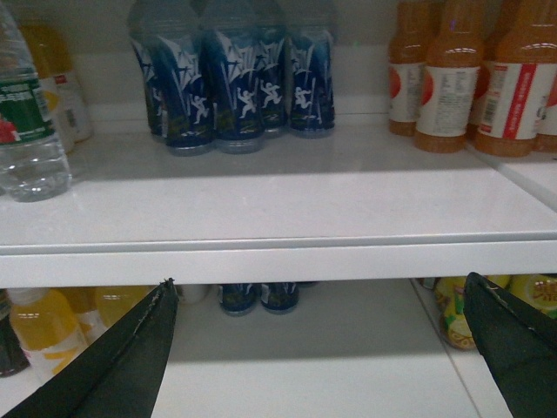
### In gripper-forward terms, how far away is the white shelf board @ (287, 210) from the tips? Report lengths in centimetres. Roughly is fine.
The gripper's remaining advance to be level with the white shelf board @ (287, 210) is 22 cm.

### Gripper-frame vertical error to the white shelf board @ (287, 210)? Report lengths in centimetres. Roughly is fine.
For the arm to point straight at the white shelf board @ (287, 210), its up/down shift in the gripper frame is 9 cm down.

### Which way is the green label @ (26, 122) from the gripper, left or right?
For alignment with the green label @ (26, 122), the direction of travel is left.

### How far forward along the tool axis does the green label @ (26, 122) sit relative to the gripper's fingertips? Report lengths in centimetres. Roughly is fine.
The forward distance from the fingertips along the approach axis to the green label @ (26, 122) is 26 cm.

